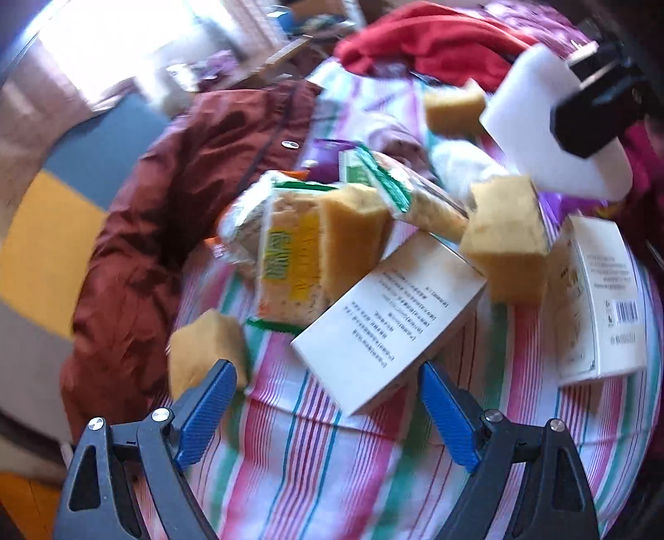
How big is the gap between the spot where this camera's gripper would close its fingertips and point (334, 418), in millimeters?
57

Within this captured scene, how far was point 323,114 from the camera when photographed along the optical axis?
319 millimetres

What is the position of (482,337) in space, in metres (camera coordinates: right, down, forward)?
(0.101, 0.031, 0.141)

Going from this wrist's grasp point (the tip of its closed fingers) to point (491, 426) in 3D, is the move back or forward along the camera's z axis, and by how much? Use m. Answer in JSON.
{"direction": "back", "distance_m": 0.069}

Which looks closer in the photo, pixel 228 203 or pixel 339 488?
pixel 339 488

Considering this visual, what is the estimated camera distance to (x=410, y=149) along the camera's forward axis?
0.697 feet

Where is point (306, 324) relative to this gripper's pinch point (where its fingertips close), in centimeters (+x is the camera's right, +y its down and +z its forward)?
(-1.4, -1.1, 4.0)

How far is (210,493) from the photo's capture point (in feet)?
0.51

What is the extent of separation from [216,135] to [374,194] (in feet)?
0.81

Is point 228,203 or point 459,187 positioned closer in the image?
point 459,187

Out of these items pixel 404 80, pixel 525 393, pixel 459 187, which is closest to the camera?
pixel 525 393

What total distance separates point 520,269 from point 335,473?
6.53 inches

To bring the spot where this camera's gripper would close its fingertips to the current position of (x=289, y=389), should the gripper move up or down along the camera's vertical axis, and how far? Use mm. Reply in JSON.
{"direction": "down", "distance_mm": 37}

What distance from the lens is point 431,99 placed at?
20.4 cm

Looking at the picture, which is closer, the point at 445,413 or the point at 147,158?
the point at 445,413

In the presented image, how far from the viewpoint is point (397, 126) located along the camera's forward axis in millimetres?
214

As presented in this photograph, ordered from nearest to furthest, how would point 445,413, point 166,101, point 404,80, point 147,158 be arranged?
point 445,413, point 147,158, point 404,80, point 166,101

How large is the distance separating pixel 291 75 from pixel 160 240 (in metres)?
1.07

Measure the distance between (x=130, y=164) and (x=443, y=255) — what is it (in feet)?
2.75

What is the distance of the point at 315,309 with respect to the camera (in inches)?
6.58

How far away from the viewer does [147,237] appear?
223mm

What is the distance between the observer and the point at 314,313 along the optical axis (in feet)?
0.55

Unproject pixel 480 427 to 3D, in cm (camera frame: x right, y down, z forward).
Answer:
(5.0, 4.5, 6.3)

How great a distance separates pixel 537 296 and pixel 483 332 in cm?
4.4

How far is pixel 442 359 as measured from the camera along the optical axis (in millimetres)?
146

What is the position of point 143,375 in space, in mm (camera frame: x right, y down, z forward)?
(-172, 81, 184)

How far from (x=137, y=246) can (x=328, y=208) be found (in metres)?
0.21
